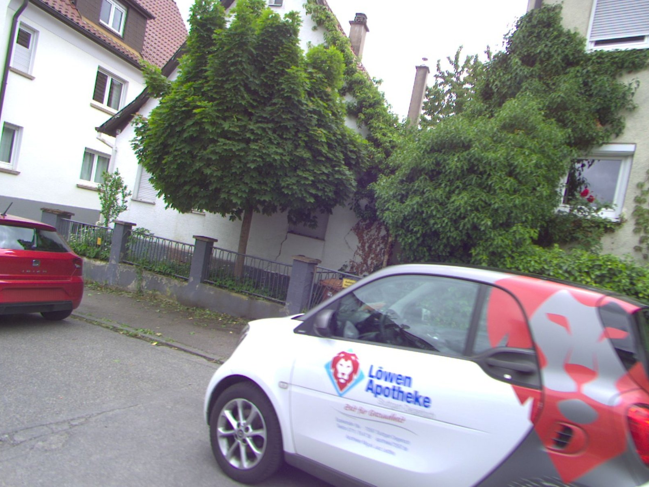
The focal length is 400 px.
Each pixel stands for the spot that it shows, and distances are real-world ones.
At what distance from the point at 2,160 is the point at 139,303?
864cm

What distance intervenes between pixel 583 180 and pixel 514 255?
225 inches

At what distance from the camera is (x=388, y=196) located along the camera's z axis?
5798mm

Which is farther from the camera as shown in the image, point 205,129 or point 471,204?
point 205,129

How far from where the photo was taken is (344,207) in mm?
7810

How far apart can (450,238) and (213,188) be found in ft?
12.6

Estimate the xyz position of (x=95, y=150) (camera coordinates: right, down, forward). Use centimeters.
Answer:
(-838, -327, 1538)

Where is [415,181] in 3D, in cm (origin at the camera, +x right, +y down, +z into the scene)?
(131, -86, 569)

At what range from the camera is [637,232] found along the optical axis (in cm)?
535

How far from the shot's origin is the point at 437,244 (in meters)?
5.34

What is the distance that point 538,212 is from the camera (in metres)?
4.95

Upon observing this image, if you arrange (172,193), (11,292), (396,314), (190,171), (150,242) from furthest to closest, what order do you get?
(150,242), (172,193), (190,171), (11,292), (396,314)

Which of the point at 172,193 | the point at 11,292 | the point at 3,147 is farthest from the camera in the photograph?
the point at 3,147

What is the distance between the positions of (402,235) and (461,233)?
0.82 meters

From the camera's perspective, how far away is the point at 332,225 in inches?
357

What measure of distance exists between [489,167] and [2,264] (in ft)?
19.6

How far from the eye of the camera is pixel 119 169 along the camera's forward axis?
1133cm

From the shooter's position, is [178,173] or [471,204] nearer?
[471,204]

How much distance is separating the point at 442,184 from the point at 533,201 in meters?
1.16

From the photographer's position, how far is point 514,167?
4.89 m

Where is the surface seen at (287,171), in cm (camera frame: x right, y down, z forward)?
(-59, -113, 661)

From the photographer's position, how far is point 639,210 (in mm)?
5337

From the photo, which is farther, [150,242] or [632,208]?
[150,242]
